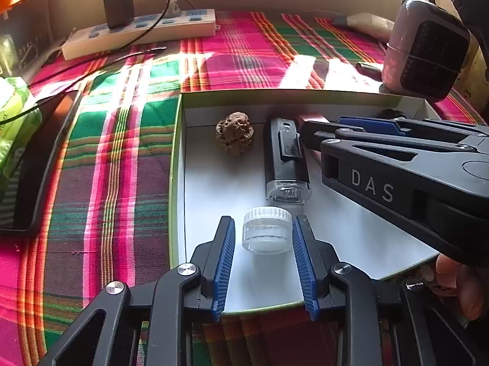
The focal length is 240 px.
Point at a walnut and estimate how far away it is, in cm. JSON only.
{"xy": [234, 132], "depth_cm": 15.7}
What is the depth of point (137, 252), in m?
0.124
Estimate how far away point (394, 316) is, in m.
0.060
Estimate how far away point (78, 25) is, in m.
0.337
